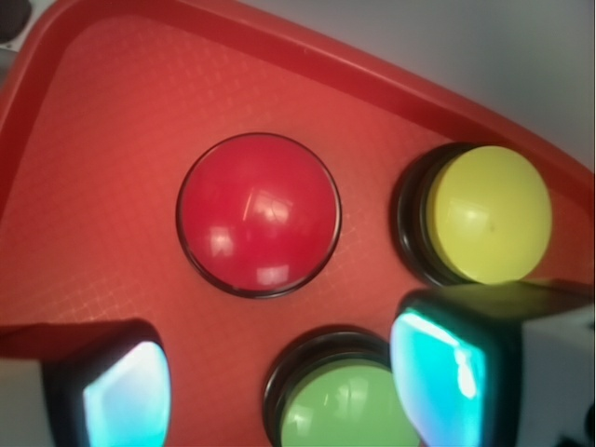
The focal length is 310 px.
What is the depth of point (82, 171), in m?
0.165
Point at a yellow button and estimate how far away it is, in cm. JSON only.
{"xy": [484, 215], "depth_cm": 14.4}
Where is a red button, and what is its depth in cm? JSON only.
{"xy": [258, 215], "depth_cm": 13.6}
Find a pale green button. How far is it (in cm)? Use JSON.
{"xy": [339, 410], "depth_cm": 14.0}
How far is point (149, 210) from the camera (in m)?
0.167
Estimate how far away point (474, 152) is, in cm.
14.7
